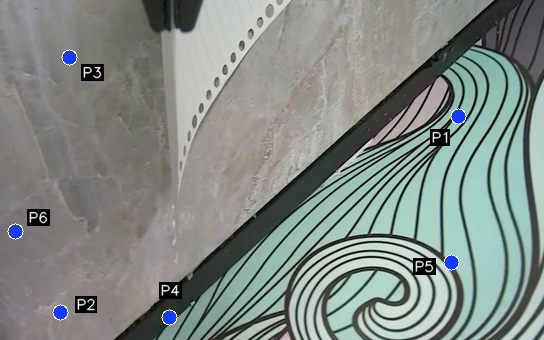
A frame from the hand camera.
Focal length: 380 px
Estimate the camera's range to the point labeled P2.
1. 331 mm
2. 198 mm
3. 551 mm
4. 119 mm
2.
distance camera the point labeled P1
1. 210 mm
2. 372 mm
2.
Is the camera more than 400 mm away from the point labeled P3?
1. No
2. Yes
1.
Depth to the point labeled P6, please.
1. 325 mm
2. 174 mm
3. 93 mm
2.
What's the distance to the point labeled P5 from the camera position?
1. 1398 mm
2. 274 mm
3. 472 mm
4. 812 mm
2.
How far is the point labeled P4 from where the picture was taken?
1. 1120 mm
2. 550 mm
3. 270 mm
3.
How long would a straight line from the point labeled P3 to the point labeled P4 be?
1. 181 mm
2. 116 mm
1.
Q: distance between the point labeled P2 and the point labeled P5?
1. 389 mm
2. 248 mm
2.
